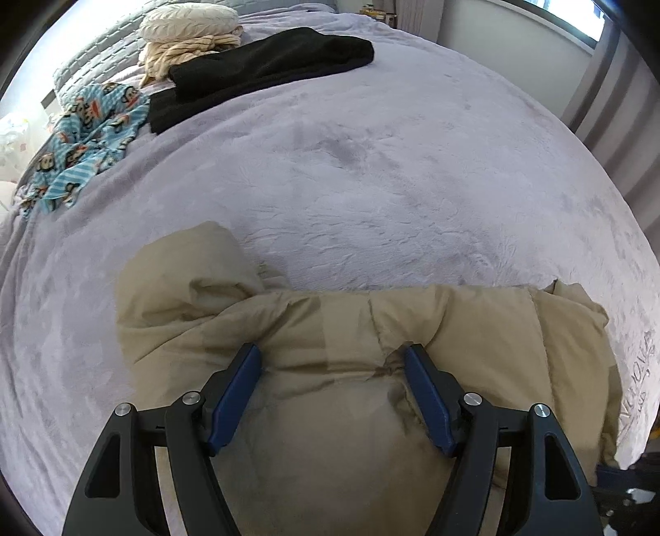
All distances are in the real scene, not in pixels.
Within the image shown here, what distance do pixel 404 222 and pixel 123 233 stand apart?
0.342m

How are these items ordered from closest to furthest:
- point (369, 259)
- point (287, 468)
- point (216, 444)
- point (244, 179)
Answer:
point (216, 444) < point (287, 468) < point (369, 259) < point (244, 179)

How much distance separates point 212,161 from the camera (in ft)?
0.947

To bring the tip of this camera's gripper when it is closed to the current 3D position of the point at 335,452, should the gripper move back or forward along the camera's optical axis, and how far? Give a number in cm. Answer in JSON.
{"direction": "back", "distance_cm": 3.2}

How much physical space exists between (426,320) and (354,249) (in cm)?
12.2

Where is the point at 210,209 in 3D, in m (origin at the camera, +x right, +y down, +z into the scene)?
(-0.132, -0.082, 0.254)

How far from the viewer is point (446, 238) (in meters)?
0.235

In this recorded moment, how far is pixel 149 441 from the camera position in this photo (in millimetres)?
59

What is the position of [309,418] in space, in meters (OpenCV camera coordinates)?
(-0.009, 0.063, 0.107)

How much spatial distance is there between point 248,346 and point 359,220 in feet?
0.567

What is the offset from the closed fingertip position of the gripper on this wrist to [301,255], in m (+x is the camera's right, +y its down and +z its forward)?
(-0.024, -0.059, 0.092)

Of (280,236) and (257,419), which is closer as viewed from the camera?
(257,419)

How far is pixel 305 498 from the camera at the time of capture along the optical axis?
0.289 ft

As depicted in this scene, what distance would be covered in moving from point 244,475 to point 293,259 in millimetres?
170

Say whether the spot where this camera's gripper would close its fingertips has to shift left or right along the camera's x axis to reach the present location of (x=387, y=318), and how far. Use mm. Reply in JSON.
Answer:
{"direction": "right", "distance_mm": 28}

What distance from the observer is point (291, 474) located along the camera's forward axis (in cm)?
9.4

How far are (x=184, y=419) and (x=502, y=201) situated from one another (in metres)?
0.354

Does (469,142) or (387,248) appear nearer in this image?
(387,248)

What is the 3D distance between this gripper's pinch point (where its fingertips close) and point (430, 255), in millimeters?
148

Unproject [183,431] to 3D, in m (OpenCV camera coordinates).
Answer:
(-0.043, 0.044, 0.057)

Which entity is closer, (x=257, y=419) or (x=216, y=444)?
(x=216, y=444)

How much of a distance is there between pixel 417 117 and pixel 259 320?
1.265 ft

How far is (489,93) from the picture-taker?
1.275 ft

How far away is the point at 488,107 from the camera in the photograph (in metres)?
0.362

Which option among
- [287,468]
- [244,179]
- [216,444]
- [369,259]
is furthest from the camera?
[244,179]

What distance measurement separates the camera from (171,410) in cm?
6.5

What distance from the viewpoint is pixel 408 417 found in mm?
104
